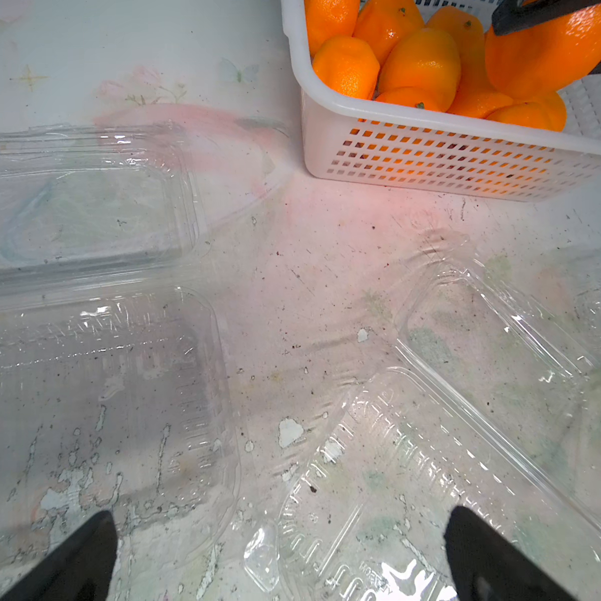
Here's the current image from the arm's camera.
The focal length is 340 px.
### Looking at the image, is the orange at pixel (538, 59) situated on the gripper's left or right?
right

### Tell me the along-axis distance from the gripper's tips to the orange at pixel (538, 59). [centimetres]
20.5

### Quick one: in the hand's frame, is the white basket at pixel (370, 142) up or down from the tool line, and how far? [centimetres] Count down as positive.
-8.5

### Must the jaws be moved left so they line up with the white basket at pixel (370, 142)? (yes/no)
No.

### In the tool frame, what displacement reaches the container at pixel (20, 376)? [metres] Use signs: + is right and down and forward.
-0.180, 0.049, 0.128

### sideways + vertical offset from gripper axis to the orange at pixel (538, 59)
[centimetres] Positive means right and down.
16.7, -13.1

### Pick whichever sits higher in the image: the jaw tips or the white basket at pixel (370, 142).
The white basket at pixel (370, 142).

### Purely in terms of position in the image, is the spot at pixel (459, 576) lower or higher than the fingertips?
Lower.

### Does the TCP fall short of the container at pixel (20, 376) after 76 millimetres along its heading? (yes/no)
Yes.

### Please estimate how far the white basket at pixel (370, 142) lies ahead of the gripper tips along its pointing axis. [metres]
0.244

